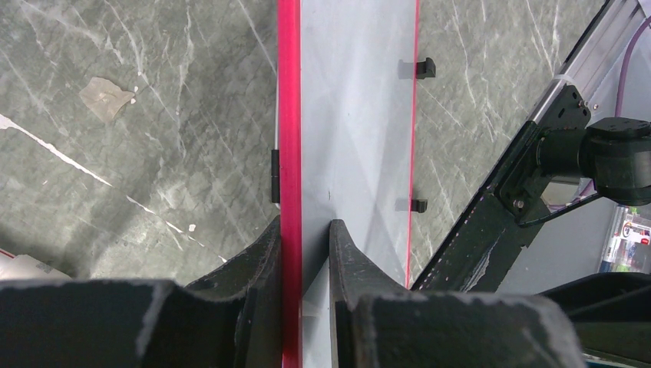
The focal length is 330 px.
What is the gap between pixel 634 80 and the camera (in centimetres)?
52.4

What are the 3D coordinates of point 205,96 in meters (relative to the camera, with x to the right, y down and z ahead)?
(-0.108, -0.081, 0.298)

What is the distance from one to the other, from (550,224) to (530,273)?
0.080 metres

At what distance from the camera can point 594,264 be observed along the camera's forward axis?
0.544 metres

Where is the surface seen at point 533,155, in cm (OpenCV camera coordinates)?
(28.6, -4.2, 44.9)

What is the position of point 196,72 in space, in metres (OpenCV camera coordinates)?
(-0.113, -0.101, 0.293)

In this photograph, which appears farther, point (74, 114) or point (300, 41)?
point (74, 114)

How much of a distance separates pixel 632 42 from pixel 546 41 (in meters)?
0.187

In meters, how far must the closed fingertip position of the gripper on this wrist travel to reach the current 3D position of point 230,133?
0.192

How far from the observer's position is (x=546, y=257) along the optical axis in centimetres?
49.5

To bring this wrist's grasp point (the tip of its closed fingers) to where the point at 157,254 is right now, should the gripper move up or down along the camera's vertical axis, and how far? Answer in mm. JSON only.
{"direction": "down", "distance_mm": 45}

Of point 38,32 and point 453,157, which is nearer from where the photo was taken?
point 38,32

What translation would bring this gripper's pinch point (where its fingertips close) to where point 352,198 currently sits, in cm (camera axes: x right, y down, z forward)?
(2.0, -1.1, 1.9)

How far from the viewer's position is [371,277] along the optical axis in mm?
83

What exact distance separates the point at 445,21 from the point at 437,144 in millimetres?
143

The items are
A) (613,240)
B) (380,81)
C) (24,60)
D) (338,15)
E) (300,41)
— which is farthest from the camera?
(613,240)

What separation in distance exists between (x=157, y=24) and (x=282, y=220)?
256 millimetres

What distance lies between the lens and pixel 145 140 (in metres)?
0.285

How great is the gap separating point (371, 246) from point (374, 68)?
0.362 ft

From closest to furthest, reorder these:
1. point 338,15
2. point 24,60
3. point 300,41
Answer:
1. point 300,41
2. point 338,15
3. point 24,60

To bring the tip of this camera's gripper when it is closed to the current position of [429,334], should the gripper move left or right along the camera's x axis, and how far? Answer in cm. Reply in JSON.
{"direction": "right", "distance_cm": 1.6}

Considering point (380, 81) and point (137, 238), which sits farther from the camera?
point (137, 238)

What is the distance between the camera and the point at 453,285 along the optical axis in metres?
0.433

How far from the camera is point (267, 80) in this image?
0.316 m

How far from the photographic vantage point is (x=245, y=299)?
2.42 inches

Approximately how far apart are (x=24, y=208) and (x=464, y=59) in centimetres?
46.5

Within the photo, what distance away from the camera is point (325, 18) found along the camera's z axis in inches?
5.04
